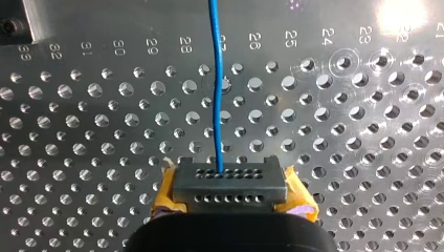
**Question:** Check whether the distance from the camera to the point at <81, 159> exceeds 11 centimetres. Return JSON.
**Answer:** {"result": true}

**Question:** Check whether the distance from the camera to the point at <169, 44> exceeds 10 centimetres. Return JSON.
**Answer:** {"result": true}

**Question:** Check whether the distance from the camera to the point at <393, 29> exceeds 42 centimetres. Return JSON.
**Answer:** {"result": false}

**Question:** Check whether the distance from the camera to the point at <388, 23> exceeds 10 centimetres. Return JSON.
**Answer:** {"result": true}

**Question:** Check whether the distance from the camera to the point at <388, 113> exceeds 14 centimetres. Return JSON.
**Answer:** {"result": true}

